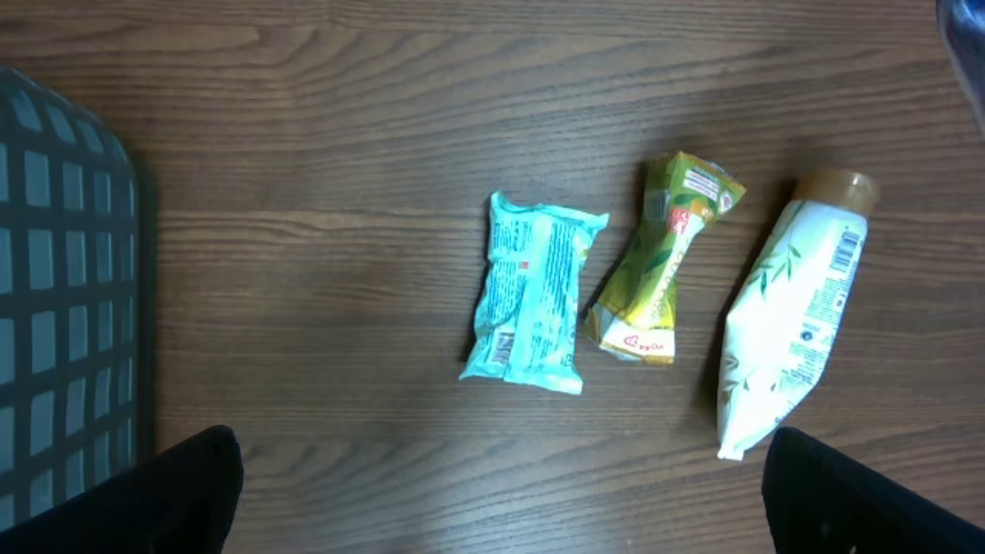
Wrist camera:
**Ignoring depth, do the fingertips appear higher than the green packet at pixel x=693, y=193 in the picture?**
No.

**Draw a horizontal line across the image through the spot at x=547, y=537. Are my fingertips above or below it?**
Above.

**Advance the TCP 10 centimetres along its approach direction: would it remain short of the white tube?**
Yes.

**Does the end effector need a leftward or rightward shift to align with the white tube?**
Right.

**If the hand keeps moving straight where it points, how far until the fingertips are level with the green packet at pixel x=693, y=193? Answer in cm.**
Around 21.7 centimetres.

